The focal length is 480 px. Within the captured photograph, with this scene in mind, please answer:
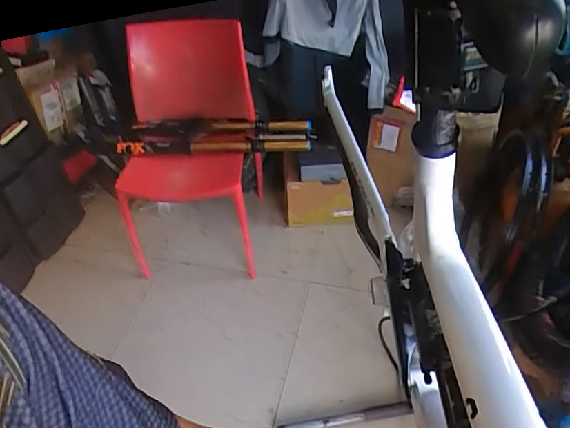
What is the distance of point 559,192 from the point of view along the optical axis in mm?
1475

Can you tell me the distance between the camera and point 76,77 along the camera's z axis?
2.025 m

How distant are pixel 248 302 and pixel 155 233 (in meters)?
0.514

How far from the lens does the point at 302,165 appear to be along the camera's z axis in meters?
1.721

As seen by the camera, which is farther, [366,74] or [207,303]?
[207,303]

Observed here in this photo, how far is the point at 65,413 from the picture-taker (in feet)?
0.905

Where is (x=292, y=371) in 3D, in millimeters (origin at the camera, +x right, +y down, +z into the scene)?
(24, 509, 1571)

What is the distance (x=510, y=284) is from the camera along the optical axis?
4.760 feet

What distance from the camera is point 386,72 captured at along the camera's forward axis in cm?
178.6

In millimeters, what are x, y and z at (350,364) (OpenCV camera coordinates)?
(209, 478, 1537)

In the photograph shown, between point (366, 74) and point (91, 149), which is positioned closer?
point (366, 74)

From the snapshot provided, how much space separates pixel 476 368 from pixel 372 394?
1186mm

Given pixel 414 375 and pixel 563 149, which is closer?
pixel 414 375

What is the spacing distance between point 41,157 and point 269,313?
1.067 meters

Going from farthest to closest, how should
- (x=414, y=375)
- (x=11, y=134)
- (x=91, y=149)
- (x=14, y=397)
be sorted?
(x=91, y=149) > (x=11, y=134) > (x=414, y=375) > (x=14, y=397)

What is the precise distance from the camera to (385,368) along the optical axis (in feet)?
4.912

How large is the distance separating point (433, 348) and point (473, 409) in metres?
0.177

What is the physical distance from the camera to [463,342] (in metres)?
0.387

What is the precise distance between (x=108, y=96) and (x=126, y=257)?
63.1 centimetres

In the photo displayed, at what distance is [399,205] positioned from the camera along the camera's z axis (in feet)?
6.643

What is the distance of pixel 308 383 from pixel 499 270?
0.696 metres

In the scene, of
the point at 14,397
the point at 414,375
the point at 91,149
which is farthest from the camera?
the point at 91,149

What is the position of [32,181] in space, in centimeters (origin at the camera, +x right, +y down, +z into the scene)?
(-97.7, -12.7, 187.1)
